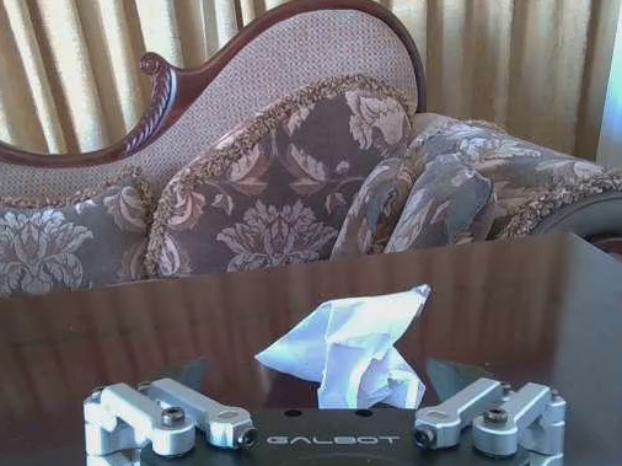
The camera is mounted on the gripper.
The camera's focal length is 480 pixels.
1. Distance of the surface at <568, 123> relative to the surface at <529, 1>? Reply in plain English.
Around 55 cm, point to point.
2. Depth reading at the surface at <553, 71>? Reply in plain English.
Around 215 cm.
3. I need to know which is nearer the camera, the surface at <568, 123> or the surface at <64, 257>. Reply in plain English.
It's the surface at <64, 257>.
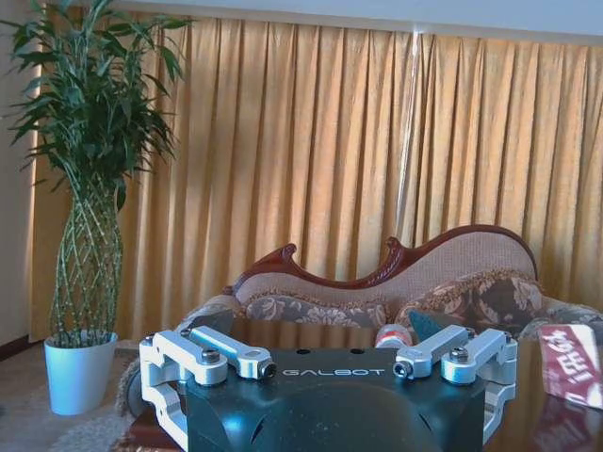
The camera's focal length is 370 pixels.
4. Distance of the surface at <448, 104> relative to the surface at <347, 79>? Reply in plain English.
Around 73 cm, point to point.
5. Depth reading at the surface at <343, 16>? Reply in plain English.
Around 236 cm.
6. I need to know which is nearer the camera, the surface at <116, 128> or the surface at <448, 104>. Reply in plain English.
It's the surface at <116, 128>.
